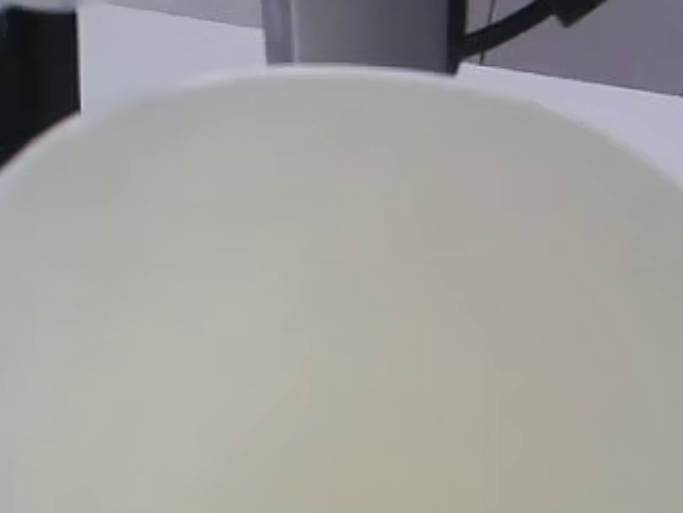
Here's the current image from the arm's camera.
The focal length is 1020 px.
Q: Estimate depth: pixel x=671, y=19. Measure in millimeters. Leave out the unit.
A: 1527
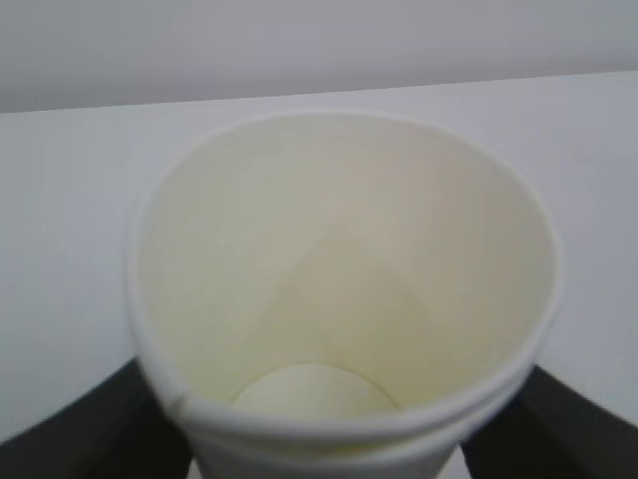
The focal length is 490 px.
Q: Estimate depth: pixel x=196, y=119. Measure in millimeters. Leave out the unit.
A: 282
